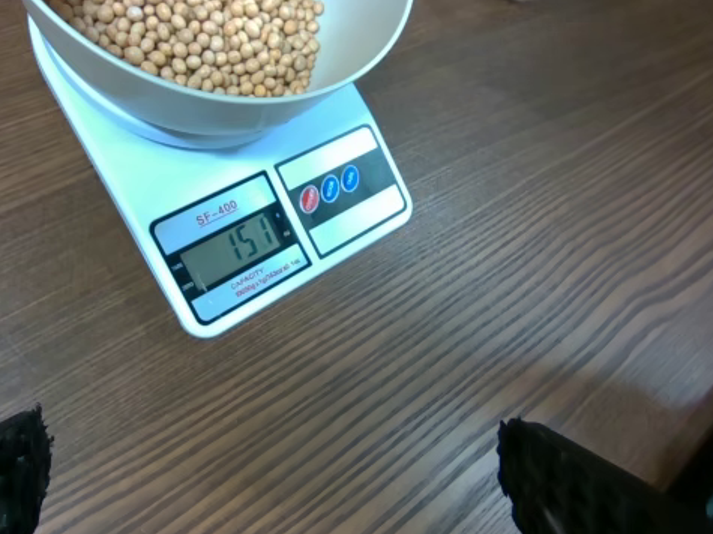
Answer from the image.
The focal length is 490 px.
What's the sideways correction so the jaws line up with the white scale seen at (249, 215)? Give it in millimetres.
Left by 18 mm.
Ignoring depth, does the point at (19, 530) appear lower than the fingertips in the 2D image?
Yes.
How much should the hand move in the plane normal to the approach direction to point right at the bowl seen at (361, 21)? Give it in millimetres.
Right by 35 mm; up by 77 mm.
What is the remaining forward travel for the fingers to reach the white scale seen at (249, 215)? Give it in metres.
0.164 m.
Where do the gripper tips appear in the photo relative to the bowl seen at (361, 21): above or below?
Below.
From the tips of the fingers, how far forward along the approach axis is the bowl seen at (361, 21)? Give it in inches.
7.3 in.
